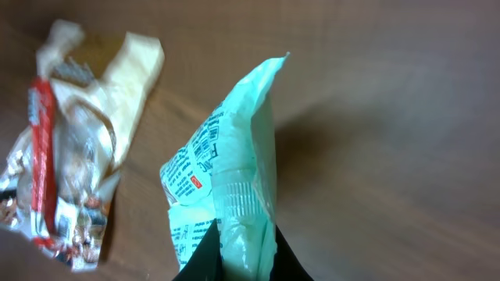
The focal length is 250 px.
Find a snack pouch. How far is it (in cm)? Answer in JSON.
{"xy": [98, 70], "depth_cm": 23.0}
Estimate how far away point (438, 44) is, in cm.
14.9
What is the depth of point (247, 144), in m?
0.081
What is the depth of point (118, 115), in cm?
22.5
